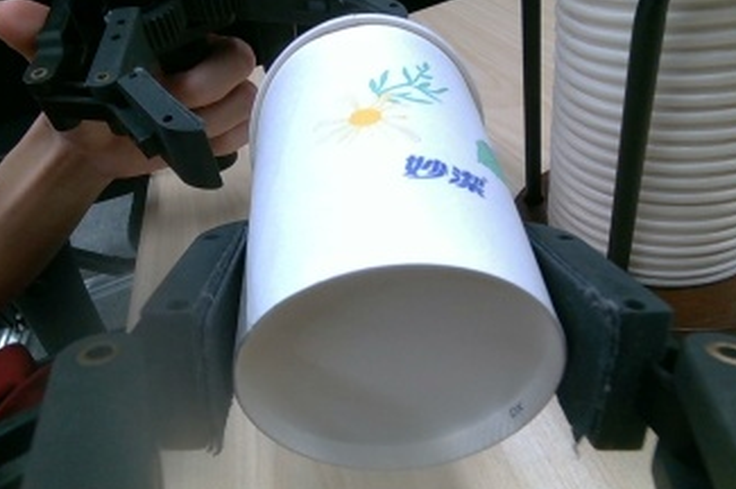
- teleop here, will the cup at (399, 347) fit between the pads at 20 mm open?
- nope
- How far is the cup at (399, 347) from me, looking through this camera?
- about 66 mm
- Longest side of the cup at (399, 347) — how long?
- about 87 mm
